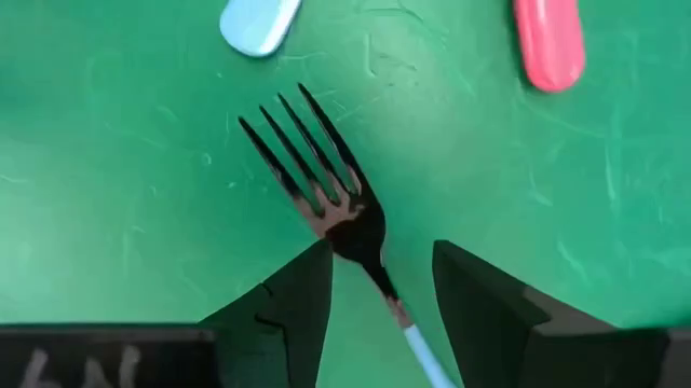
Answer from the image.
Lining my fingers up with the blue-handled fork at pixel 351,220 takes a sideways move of 1.0 cm to the left.
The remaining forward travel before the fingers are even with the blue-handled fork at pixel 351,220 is 1.9 cm.
